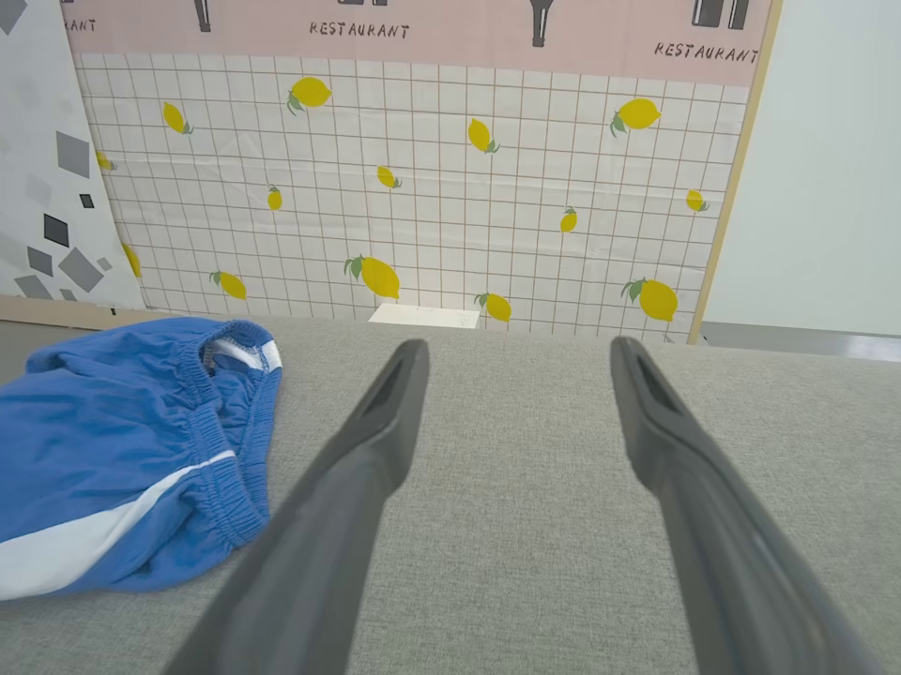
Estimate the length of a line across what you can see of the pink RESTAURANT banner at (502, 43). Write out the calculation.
Real size ≈ 124.9 cm
Endpoints: (71, 43), (760, 43)
Size in pixels = 760 − 71 = 689 px
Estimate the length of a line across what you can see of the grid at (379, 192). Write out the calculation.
Real size ≈ 125.4 cm
Endpoints: (105, 176), (718, 213)
Size in pixels = √((718 − 105)² + (213 − 176)²) = 614 px
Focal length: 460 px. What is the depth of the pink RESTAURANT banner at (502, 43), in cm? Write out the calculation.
Depth = focal length × real size ÷ size in pixels = 460 × 124.9 ÷ 689 = 83.4 cm
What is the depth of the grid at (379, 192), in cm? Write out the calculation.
Depth = focal length × real size ÷ size in pixels = 460 × 125.4 ÷ 614 = 93.9 cm
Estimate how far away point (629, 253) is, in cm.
92.2
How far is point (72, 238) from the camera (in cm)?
101.0
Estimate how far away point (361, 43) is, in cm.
79.2
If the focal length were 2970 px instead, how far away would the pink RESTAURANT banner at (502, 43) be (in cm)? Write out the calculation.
Depth = focal length × real size ÷ size in pixels = 2970 × 124.9 ÷ 689 = 538.4 cm
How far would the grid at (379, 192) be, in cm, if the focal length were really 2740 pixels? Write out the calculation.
Depth = focal length × real size ÷ size in pixels = 2740 × 125.4 ÷ 614 = 559.6 cm
